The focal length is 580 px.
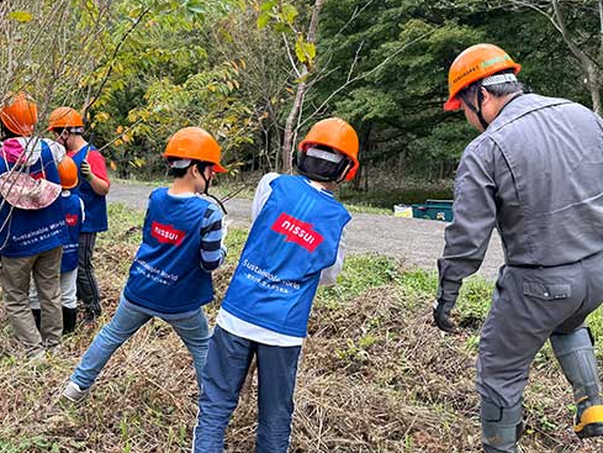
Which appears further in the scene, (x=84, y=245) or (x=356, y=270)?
(x=356, y=270)

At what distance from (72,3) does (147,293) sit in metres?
1.93

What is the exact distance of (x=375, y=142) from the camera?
22300 mm

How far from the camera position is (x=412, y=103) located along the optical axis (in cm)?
1789

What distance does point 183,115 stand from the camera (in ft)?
22.0

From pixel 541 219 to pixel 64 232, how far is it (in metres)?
2.80

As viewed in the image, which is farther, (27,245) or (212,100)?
(212,100)

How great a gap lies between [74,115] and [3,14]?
1.69 metres

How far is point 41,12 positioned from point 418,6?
48.1ft

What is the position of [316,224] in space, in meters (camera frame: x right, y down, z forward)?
(0.06, -0.01, 2.49)

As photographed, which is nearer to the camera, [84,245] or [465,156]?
[465,156]

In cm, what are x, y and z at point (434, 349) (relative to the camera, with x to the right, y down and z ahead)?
(91, 85, 411)

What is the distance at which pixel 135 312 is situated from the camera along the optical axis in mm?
2931

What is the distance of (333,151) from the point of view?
2587 mm

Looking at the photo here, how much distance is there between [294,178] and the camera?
2.56m

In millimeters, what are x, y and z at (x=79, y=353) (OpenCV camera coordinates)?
(-1517, 866, 3922)

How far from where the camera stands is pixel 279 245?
2477 mm

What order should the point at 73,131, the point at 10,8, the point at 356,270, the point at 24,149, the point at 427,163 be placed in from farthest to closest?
the point at 427,163 > the point at 356,270 > the point at 73,131 > the point at 24,149 > the point at 10,8

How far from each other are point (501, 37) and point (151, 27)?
42.3ft

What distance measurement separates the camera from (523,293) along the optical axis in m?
2.60

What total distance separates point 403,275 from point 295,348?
3.74 metres

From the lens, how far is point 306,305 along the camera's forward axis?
8.21 feet

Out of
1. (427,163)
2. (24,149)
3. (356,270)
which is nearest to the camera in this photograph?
(24,149)
